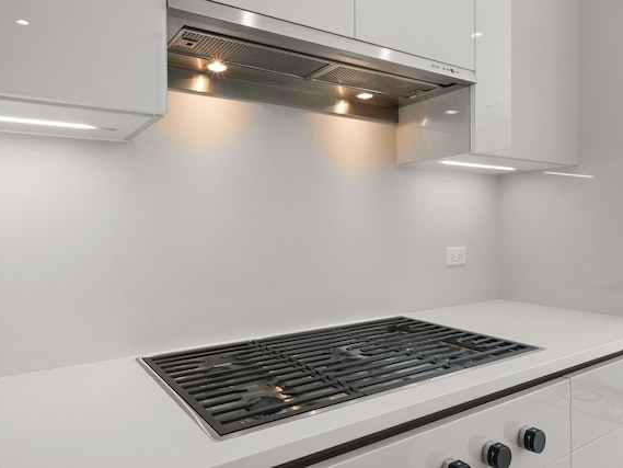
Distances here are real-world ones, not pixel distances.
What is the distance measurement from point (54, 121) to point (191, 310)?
63 cm

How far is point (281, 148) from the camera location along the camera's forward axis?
1.54 m

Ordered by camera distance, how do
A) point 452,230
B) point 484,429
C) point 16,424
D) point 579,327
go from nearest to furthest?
point 16,424 → point 484,429 → point 579,327 → point 452,230

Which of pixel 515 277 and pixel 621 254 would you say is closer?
pixel 621 254

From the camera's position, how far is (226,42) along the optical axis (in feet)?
3.78

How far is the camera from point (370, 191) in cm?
175

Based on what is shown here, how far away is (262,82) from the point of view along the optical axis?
1.48m

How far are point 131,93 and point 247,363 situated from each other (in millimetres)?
701

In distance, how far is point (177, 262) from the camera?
135 cm

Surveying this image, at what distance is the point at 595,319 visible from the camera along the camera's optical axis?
173 centimetres

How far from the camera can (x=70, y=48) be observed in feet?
2.88

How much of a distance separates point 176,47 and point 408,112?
0.90 metres

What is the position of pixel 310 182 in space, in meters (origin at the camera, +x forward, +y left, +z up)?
(1.60, 0.00, 0.18)

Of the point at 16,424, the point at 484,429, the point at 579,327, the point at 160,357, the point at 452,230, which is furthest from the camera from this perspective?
the point at 452,230

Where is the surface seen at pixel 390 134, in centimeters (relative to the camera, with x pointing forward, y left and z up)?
(180, -30, 38)

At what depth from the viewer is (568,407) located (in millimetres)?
1239

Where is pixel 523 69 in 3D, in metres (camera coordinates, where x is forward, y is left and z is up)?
(1.68, -0.76, 0.59)

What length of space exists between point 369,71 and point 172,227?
2.39ft

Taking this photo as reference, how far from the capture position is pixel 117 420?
868 mm

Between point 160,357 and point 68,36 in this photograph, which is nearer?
point 68,36

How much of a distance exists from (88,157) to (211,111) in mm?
377

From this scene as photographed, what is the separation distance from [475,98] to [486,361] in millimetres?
829

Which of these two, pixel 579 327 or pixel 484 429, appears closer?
pixel 484 429
